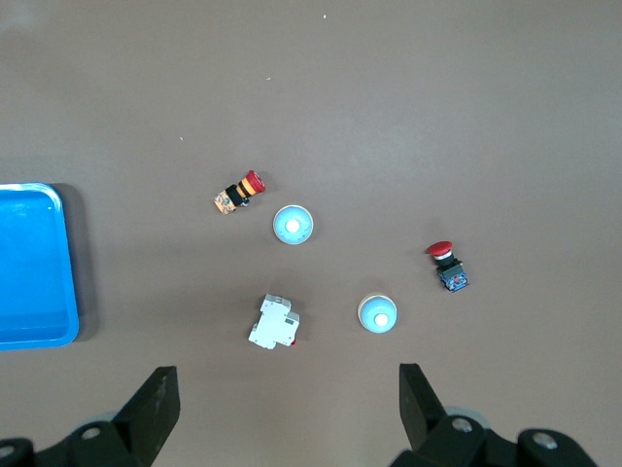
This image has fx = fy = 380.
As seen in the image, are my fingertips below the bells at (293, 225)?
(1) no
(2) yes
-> (2) yes
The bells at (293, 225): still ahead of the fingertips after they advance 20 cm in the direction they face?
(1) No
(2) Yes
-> (2) Yes
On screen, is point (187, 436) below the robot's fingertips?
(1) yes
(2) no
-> (1) yes
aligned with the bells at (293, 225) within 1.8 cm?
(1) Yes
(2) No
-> (2) No
